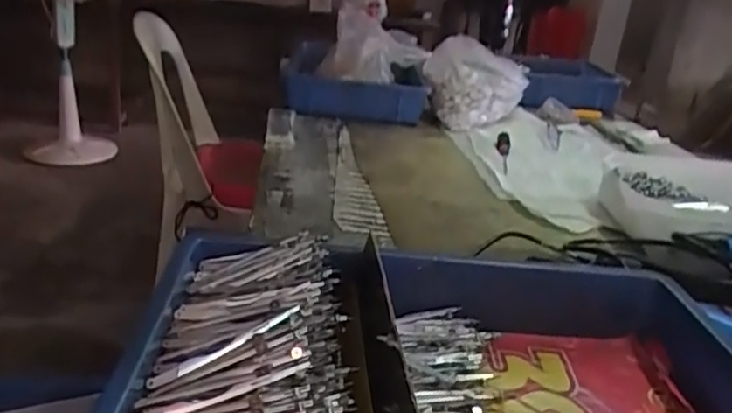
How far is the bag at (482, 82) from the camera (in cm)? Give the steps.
Edges: (422, 71), (528, 71)
Actual size ≈ 21.2 cm
Size in pixels = 528 − 422 = 106 px
Focal length ≈ 640 px
Distance from the camera = focal length × actual size ÷ size in pixels = 640 × 21.2 ÷ 106 = 128.0 cm
